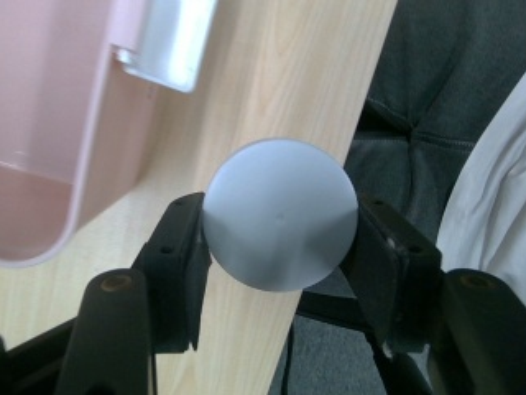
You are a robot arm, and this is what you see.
the pale round disc width (centimetres):
3.9
